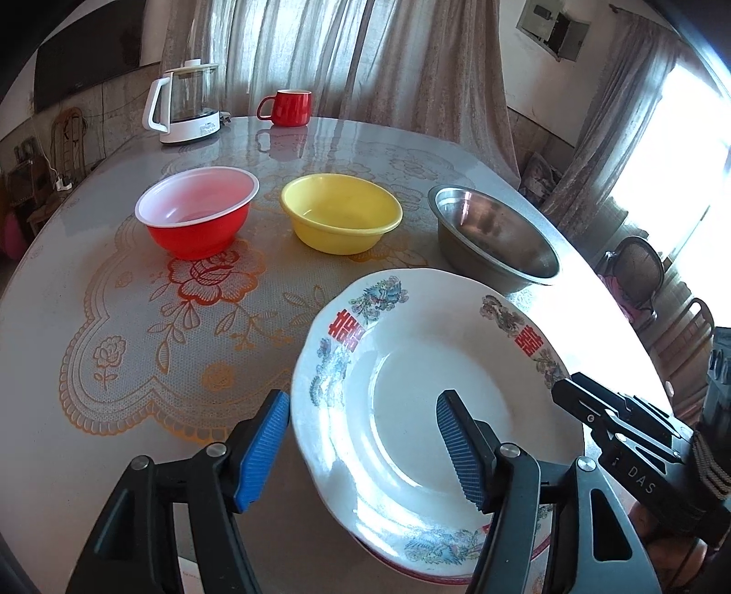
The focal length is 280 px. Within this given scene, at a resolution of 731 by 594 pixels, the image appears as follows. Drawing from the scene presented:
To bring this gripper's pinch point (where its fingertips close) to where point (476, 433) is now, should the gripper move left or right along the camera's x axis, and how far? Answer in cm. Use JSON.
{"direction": "right", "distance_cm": 3.8}

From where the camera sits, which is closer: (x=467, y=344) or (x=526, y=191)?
(x=467, y=344)

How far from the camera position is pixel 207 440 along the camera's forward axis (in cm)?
13.4

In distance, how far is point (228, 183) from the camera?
231 mm

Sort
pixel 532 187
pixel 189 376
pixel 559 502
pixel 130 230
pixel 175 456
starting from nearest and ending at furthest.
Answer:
1. pixel 559 502
2. pixel 175 456
3. pixel 189 376
4. pixel 130 230
5. pixel 532 187

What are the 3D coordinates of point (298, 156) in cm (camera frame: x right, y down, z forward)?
(-10.8, -26.6, 39.8)

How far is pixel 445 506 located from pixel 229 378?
0.508 feet

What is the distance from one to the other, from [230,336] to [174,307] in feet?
0.188

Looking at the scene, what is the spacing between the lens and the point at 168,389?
0.145m

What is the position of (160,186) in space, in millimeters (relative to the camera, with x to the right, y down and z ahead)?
(-196, -127, 195)

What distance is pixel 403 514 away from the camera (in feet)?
0.398

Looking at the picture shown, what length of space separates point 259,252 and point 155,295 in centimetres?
10.2

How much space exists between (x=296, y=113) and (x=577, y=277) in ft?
2.155

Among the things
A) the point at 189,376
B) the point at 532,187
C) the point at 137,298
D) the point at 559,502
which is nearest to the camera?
the point at 559,502

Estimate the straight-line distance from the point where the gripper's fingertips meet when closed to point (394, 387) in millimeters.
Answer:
53

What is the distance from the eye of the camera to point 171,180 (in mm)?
203

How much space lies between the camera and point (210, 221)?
0.576ft

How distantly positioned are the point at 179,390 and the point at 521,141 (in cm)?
288.2

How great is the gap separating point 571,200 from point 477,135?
1026 mm

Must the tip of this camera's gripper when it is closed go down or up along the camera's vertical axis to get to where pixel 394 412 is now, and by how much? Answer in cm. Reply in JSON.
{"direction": "down", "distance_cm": 2.4}

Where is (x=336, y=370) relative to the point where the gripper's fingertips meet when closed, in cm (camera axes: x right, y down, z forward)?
(-1.5, -0.6, 2.4)

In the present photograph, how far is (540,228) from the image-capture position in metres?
0.459

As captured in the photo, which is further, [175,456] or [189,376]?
[189,376]

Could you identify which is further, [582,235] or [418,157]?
[582,235]

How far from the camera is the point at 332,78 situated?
3.977 feet

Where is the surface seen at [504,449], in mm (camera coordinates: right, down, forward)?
(43, 40, 72)

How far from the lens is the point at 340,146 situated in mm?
467
